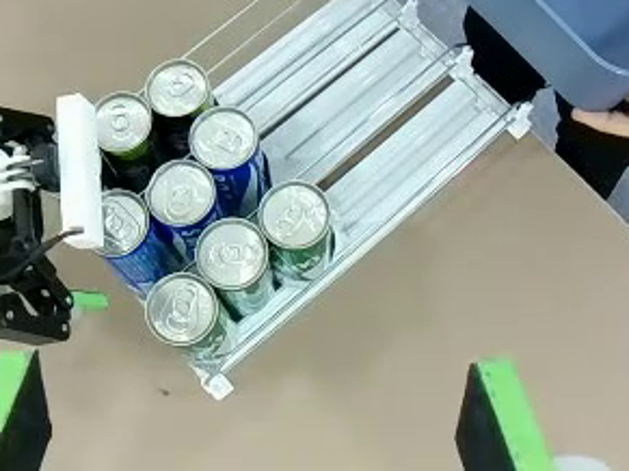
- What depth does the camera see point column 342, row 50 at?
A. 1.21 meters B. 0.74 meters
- B.
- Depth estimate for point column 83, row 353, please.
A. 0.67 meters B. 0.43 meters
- A.
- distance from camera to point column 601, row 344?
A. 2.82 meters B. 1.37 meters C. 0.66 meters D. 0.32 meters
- C.
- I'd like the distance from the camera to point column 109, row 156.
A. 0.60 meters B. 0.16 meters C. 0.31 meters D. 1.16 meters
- A.
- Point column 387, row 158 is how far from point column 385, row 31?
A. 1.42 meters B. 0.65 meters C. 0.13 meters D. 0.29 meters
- C.
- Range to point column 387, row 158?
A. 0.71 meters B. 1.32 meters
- A.
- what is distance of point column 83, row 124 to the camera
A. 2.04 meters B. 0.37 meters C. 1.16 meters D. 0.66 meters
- B.
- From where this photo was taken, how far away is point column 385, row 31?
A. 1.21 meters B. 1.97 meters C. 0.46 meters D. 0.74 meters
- D.
